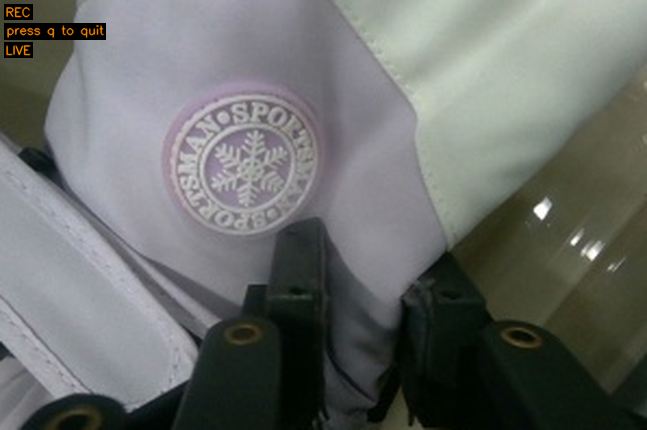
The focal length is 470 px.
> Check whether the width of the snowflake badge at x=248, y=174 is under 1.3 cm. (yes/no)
no
